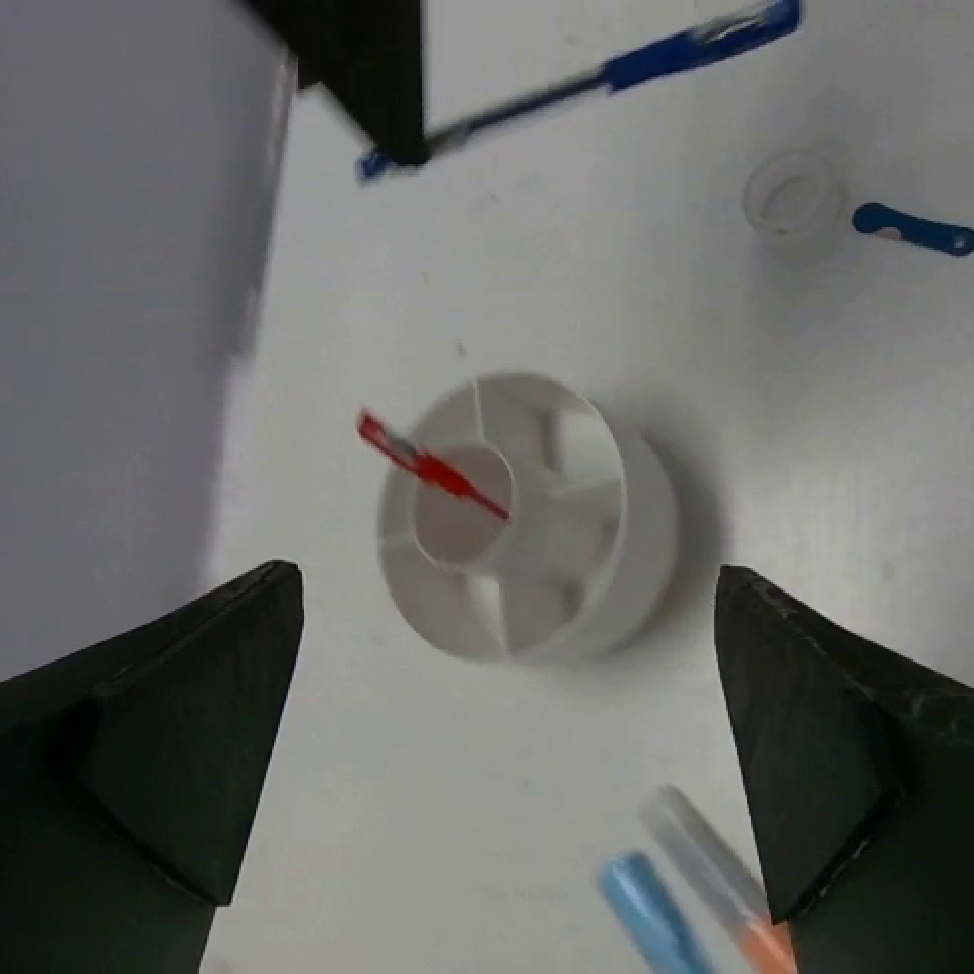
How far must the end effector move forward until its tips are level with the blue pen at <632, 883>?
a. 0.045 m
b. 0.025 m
b. 0.025 m
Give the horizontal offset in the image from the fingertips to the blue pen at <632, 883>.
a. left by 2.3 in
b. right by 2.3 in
b. right by 2.3 in
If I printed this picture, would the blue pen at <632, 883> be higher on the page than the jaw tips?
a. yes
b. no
b. no
